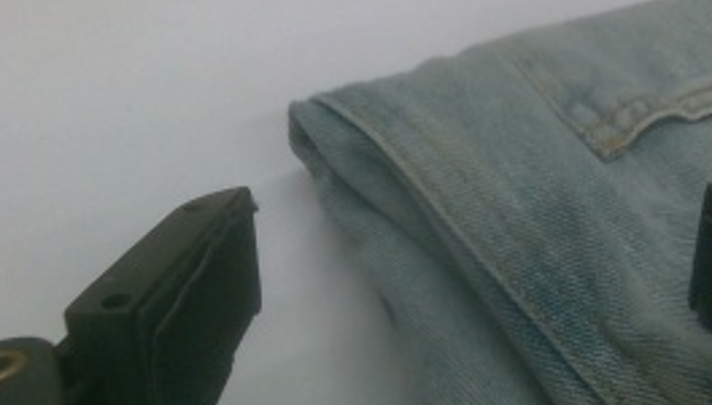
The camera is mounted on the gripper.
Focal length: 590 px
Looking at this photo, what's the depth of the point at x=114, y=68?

0.192 m

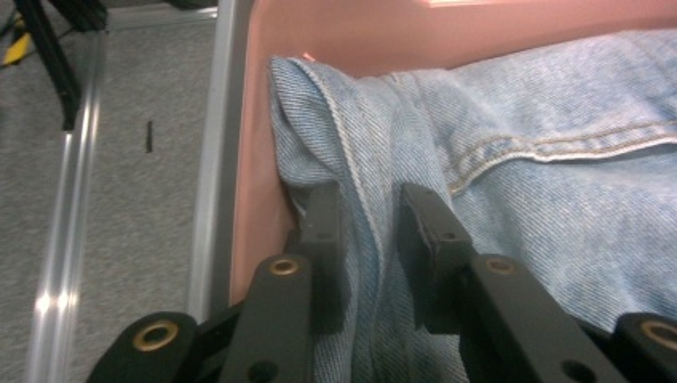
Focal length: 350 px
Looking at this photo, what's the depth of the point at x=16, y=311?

0.800 m

